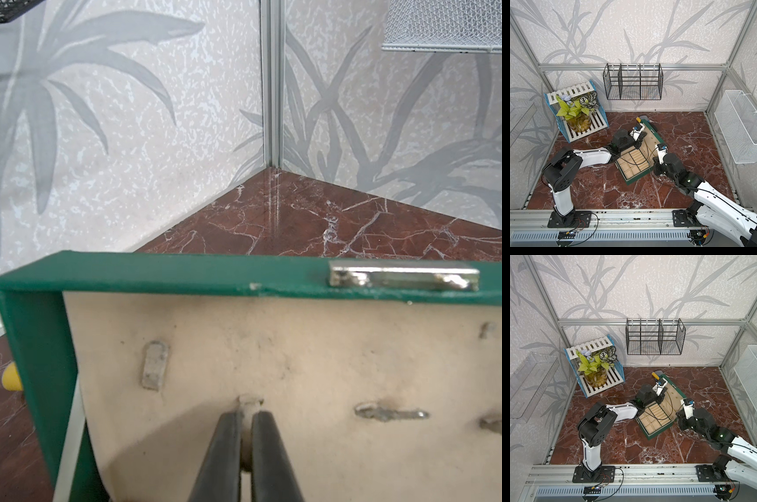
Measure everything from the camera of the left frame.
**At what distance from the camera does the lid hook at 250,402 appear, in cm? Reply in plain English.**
Somewhere near 10.7 cm.

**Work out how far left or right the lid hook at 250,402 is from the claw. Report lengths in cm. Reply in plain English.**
0.2 cm right to line up with the lid hook at 250,402.

